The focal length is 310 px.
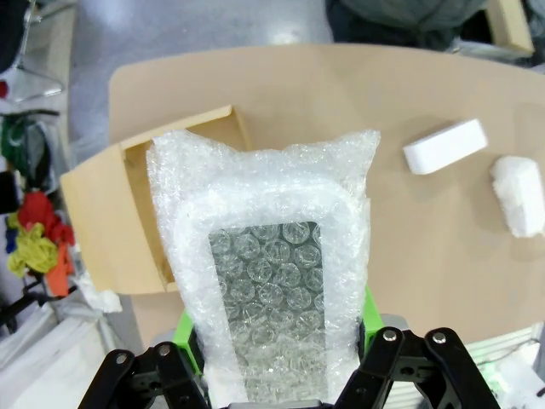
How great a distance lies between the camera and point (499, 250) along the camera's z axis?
51.2cm

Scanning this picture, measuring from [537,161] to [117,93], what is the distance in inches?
33.49

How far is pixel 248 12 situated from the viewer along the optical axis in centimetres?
129.4

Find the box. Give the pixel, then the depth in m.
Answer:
[103, 214], 0.463 m

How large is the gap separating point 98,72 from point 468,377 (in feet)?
5.926

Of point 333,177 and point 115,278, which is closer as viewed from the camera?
point 333,177

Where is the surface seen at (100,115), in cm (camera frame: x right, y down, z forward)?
(-91.7, -49.1, 139.2)

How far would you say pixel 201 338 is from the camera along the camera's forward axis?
116mm

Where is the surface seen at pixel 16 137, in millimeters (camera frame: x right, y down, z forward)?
(-1350, -374, 1178)

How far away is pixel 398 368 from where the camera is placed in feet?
0.294

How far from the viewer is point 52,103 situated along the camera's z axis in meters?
1.353

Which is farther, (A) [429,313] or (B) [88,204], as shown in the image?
(A) [429,313]

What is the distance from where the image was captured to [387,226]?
514mm

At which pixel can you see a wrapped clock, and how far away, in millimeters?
[265,256], 104 millimeters

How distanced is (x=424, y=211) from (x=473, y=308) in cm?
25.5

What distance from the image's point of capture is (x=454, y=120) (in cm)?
47.7

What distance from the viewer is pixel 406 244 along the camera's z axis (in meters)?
0.518

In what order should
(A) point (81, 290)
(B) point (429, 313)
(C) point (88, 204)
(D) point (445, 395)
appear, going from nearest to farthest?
(D) point (445, 395) → (C) point (88, 204) → (B) point (429, 313) → (A) point (81, 290)

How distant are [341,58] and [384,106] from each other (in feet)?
0.357
